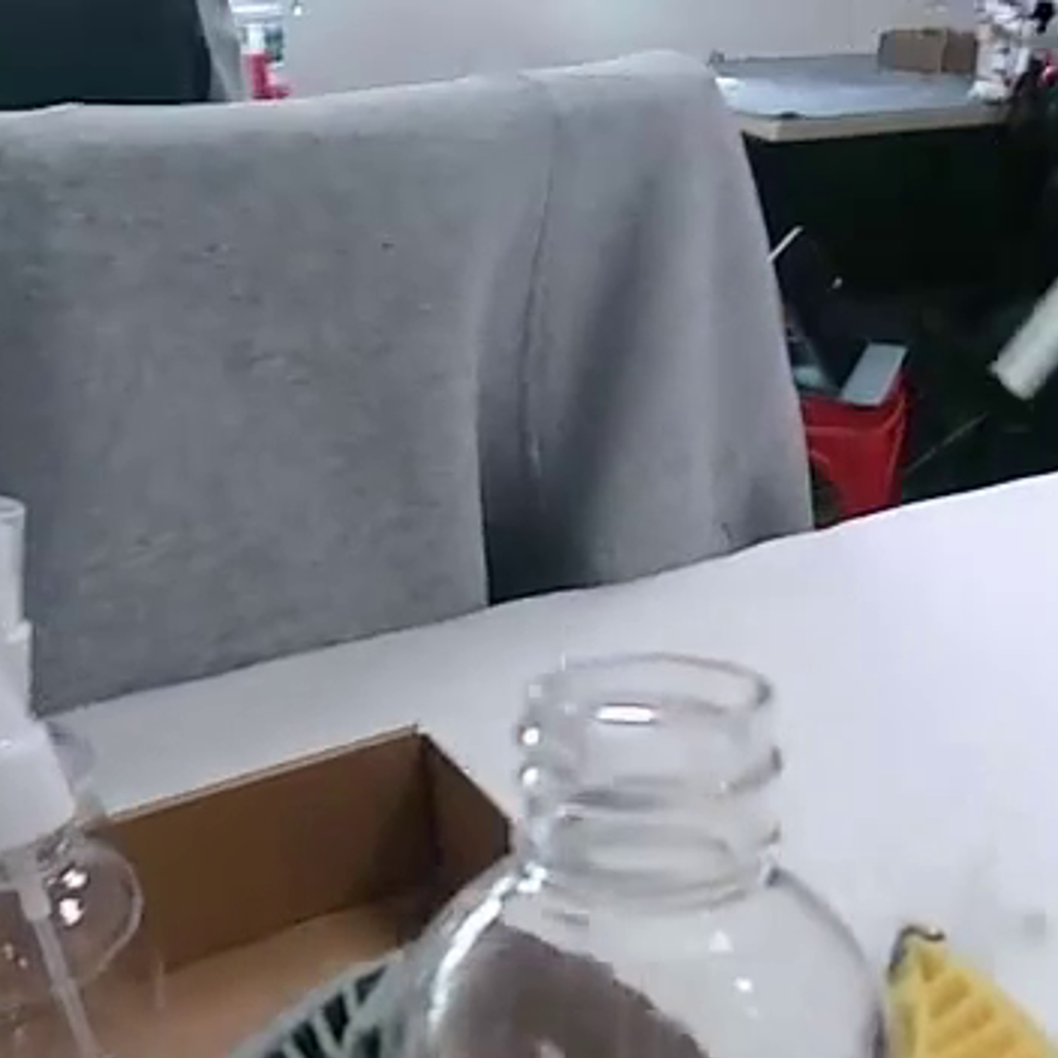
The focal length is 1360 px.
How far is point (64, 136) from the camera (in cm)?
41.1
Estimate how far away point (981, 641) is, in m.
0.502
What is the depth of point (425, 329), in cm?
49.8
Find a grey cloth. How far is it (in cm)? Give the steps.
Pixel: (320, 374)
Opposite edges: (171, 108), (209, 672)
Apparent span = sqrt((209 - 171)**2 + (672 - 108)**2) = 565 px
True span ~ 19.6 cm
Depth = focal length * true span / apparent span = 1360 * 19.6 / 565 = 47.2 cm
